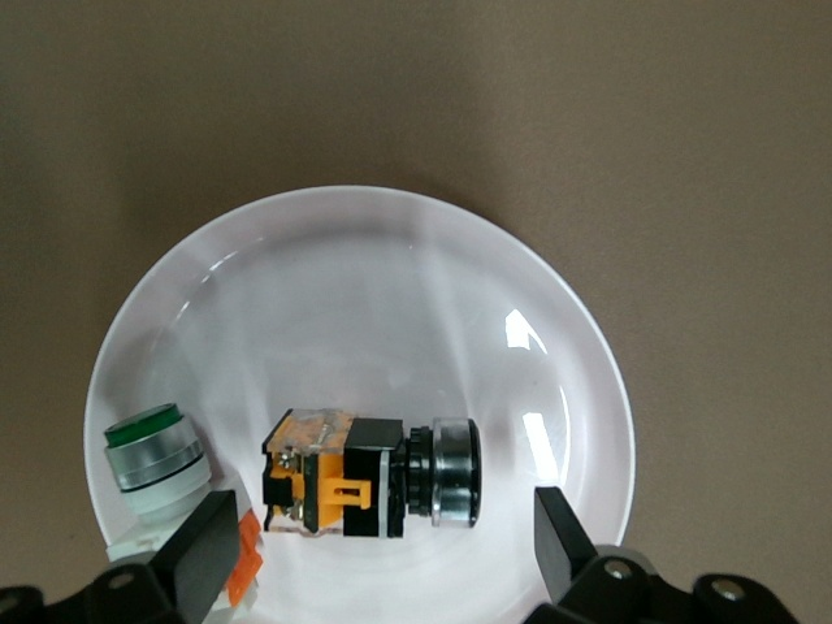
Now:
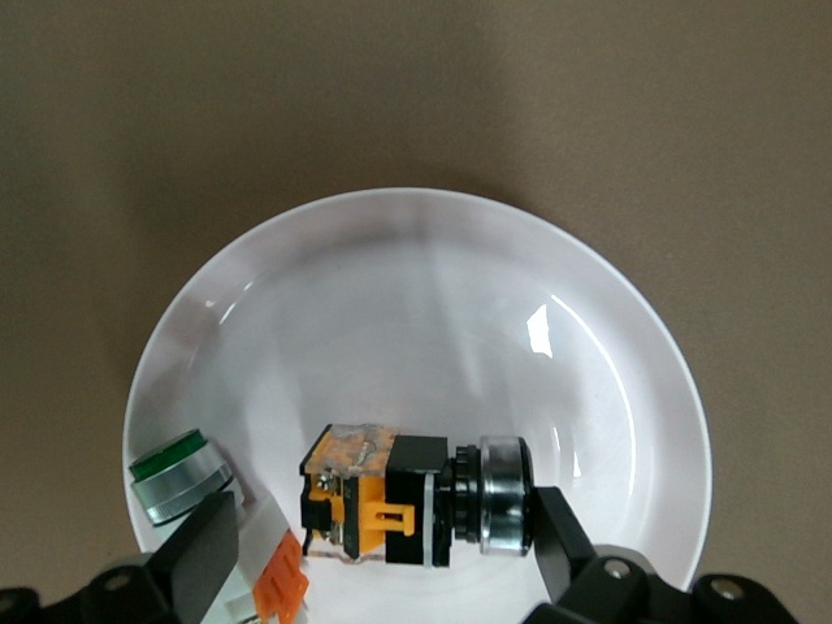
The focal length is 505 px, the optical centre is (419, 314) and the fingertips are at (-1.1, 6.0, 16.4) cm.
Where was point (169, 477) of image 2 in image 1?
[142, 447]
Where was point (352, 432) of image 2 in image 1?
[312, 416]
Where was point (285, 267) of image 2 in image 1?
[253, 253]
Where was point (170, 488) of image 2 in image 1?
[142, 457]
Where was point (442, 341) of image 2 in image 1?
[399, 332]
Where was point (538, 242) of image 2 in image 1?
[487, 244]
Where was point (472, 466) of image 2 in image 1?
[425, 444]
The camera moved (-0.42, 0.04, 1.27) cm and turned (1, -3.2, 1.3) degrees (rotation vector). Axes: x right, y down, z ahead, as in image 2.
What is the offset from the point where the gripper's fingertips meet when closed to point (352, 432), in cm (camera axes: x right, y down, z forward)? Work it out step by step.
Match in image 1: (312, 416)
Lens distortion: small
With the camera's turn undone = (312, 416) rotated by (-1, 3.2, -1.3) degrees = (343, 426)
Disparity in x = 343 − 352 = -9 px, too small to triangulate
Depth by eye ≈ 16.1 cm
Right of the camera = (x − centre x) × depth / focal length = (352 − 419) × 16.1 / 505 = -2.1 cm
Down from the camera = (y − centre y) × depth / focal length = (432 − 314) × 16.1 / 505 = 3.8 cm
From the fingertips = (right, down, depth) − fingertips = (-2.1, 3.8, 16.1) − (-1.1, 6.0, 16.4) = (-1.0, -2.2, -0.3) cm
Is that point where the fingertips would close? no
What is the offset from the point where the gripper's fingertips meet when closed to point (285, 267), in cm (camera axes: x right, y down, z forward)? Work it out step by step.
Match in image 1: (253, 253)
Lens distortion: small
With the camera's turn undone = (253, 253) rotated by (-1, 3.2, -1.3) degrees = (283, 266)
Disparity in x = 283 − 285 = -2 px, too small to triangulate
Depth by eye ≈ 16.1 cm
Right of the camera = (x − centre x) × depth / focal length = (285 − 419) × 16.1 / 505 = -4.3 cm
Down from the camera = (y − centre y) × depth / focal length = (267 − 314) × 16.1 / 505 = -1.5 cm
From the fingertips = (right, down, depth) − fingertips = (-4.3, -1.5, 16.1) − (-1.1, 6.0, 16.4) = (-3.2, -7.5, -0.3) cm
Is that point where the fingertips would close? no
